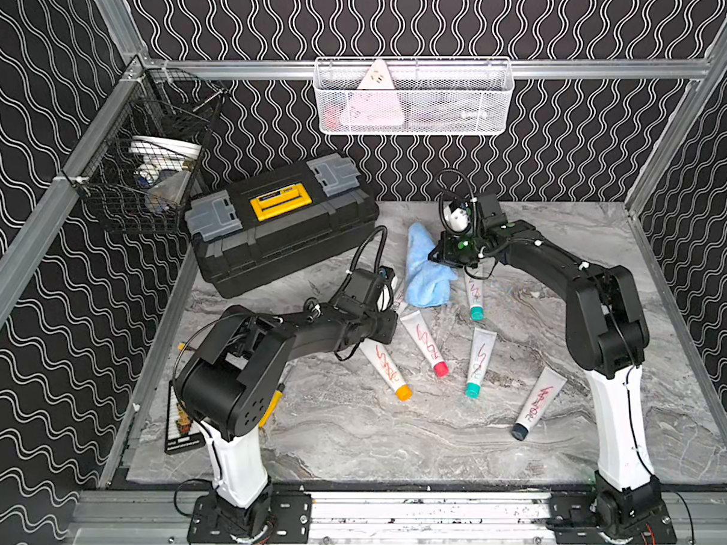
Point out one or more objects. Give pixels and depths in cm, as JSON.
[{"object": "black toolbox yellow latch", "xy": [282, 224], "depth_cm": 96.3}, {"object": "white tube teal cap", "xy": [482, 344], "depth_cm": 95.3}, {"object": "white tube dark blue cap", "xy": [552, 382], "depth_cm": 91.2}]
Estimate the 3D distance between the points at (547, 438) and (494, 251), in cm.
38.1
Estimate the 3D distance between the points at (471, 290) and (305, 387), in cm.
42.0
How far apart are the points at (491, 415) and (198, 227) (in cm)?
71.3
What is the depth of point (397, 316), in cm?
87.8
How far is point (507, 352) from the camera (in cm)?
95.6
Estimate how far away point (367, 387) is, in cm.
90.8
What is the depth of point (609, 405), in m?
0.623
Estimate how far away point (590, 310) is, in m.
0.593
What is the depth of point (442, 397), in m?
0.895
